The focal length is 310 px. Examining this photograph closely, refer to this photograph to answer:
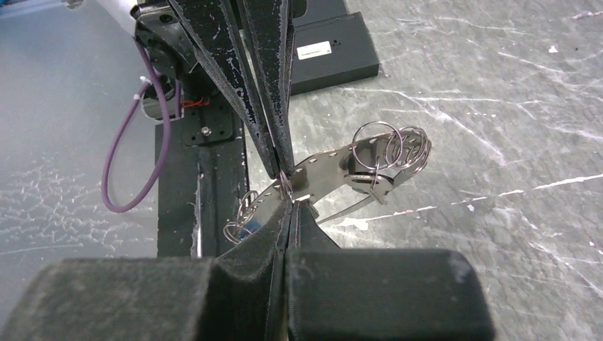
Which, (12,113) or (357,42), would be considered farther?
(12,113)

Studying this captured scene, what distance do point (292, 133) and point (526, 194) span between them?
0.289 meters

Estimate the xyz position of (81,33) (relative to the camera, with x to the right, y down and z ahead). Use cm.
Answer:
(-39.7, -23.8, 53.7)

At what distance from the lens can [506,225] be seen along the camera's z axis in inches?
13.39

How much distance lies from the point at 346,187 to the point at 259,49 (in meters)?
0.287

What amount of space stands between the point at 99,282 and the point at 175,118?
0.448 m

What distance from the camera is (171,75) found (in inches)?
14.60

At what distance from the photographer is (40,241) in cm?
40.1

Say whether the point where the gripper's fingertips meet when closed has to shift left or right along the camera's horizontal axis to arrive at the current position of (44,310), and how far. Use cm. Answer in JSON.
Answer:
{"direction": "left", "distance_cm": 2.0}

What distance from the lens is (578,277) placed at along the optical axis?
1.029 feet

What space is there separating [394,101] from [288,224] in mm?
348

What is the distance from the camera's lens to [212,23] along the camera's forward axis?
10.0cm

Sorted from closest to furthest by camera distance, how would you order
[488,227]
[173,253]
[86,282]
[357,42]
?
1. [86,282]
2. [488,227]
3. [173,253]
4. [357,42]

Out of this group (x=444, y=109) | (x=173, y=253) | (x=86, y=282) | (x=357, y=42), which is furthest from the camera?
(x=357, y=42)

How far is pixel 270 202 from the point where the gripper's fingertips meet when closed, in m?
0.012

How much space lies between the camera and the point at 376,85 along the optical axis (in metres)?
0.427

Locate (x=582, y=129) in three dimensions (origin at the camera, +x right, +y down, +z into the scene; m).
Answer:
(0.333, -0.048, 0.369)

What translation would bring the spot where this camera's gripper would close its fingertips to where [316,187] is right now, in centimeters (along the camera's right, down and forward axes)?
(1.0, -1.0, 0.1)

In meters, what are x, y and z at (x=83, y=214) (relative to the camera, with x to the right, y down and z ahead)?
(-0.298, 0.061, 0.407)

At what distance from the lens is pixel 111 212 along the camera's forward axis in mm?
403

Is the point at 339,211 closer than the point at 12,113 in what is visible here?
Yes

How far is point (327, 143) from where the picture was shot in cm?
40.4

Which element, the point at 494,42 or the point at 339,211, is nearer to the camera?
the point at 339,211

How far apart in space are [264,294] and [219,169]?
0.373m

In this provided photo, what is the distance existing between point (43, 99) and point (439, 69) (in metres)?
0.613

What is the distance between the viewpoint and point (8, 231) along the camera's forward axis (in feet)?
1.351

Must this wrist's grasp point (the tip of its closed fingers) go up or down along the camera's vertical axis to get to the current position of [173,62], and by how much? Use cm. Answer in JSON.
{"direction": "up", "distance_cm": 14.0}
